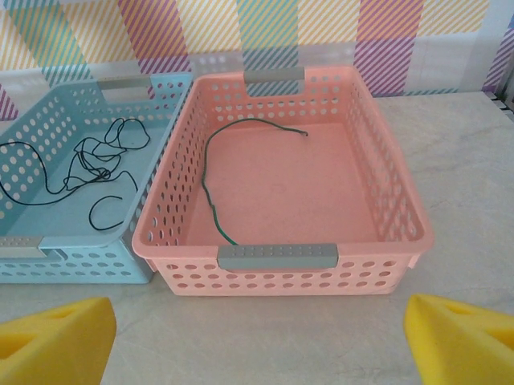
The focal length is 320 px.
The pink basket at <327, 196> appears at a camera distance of 35 cm.
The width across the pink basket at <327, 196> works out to 21 cm.
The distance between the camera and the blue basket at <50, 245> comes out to 23 cm.
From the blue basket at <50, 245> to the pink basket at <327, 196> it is 26 cm.
